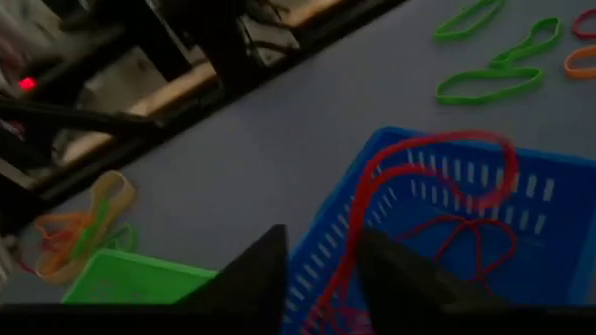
Facing the lens head-on, would the blue basket at (554, 210) be off to your left or right?
Answer:
Left.
Is the green basket at (125, 278) most distant from the right or left edge of the photo?
Answer:
Right.
